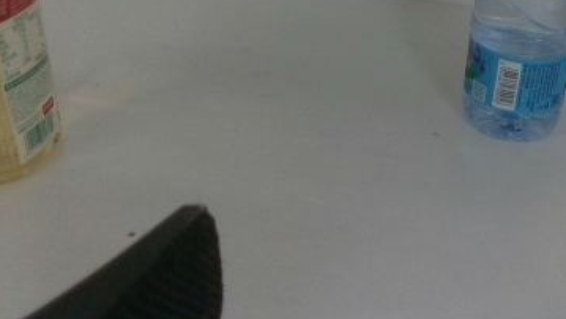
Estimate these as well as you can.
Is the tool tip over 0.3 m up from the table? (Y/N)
N
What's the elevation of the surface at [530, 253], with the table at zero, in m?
0.000
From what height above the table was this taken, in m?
0.246
